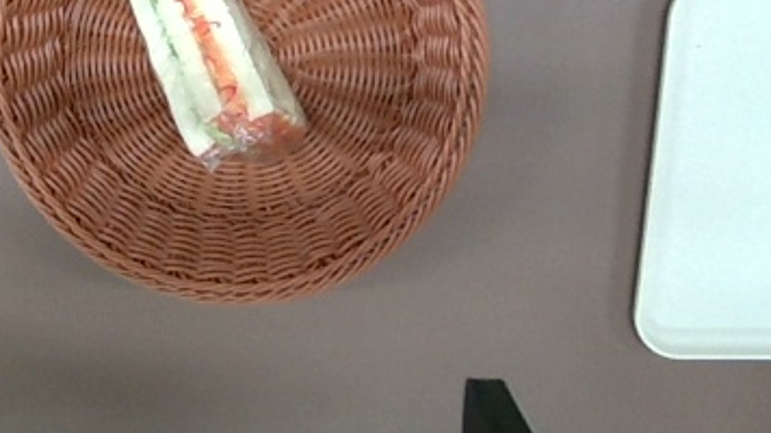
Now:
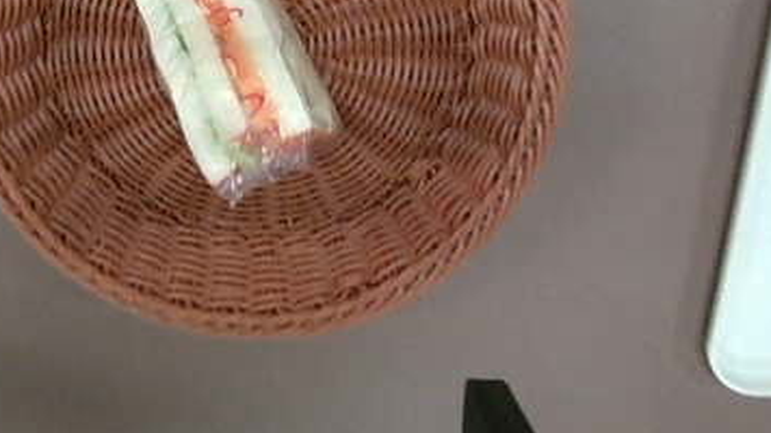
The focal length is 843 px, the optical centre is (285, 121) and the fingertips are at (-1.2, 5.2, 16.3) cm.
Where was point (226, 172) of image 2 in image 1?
[206, 146]
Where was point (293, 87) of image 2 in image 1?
[260, 81]
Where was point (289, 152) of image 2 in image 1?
[255, 129]
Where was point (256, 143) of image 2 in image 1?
[230, 124]
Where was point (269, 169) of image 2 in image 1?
[241, 143]
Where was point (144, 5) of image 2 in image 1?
[143, 23]
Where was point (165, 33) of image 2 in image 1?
[159, 43]
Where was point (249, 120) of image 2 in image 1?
[225, 106]
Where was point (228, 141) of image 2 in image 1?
[208, 122]
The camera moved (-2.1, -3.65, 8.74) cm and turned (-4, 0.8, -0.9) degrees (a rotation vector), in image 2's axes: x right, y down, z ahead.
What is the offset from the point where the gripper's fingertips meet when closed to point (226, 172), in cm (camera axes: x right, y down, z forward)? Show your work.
Match in image 1: (206, 146)
Lens distortion: small
Without the rotation = (206, 146) rotated by (4, -0.8, 0.9) degrees = (194, 86)
Parallax in y = 86 - 172 = -86 px
Pixels from centre = 86 - 121 = -35 px
Depth = (focal length · move down - pixels from centre · move ahead) / parallax = (843 · (-3.65) - (-35) · 8.74) / (-86) = (-3076.95 - (-305.9)) / (-86) = -2771.05 / (-86) = 32.2 cm
Right of the camera = (x - centre x) · depth / focal length = (226 - 285) · 32.2 / 843 = -2.3 cm
Down from the camera = (y - centre y) · depth / focal length = (172 - 121) · 32.2 / 843 = 1.9 cm
Offset = (right, down, depth) - fingertips = (-2.3, 1.9, 32.2) - (-1.2, 5.2, 16.3) = (-1.1, -3.3, 15.9) cm
Is that point where the fingertips would close? no
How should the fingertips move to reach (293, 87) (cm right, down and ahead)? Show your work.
Match in image 1: (260, 81)
Lens distortion: small
Without the rotation = (260, 81) rotated by (4, -0.8, 0.9) degrees = (249, 21)
Parallax in y = 21 - 87 = -66 px
Pixels from centre = 21 - 121 = -100 px
Depth = (focal length · move down - pixels from centre · move ahead) / parallax = (843 · (-3.65) - (-100) · 8.74) / (-66) = (-3076.95 - (-874)) / (-66) = -2202.95 / (-66) = 33.4 cm
Right of the camera = (x - centre x) · depth / focal length = (293 - 285) · 33.4 / 843 = 0.3 cm
Down from the camera = (y - centre y) · depth / focal length = (87 - 121) · 33.4 / 843 = -1.3 cm
Offset = (right, down, depth) - fingertips = (0.3, -1.3, 33.4) - (-1.2, 5.2, 16.3) = (1.5, -6.5, 17.1) cm
Is that point where the fingertips would close? no
